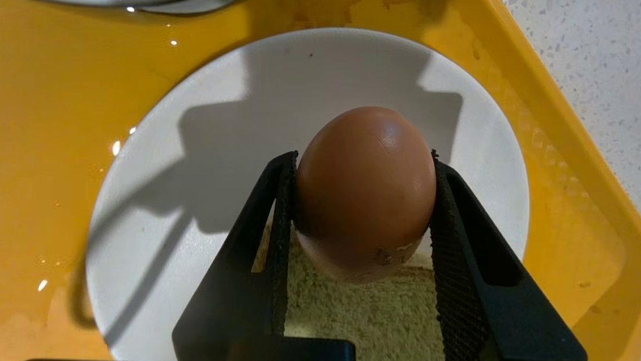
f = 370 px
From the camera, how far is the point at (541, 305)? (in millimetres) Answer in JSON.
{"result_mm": 69}
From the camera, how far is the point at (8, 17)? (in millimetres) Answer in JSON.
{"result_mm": 118}
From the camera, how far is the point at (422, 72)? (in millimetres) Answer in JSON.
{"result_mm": 141}
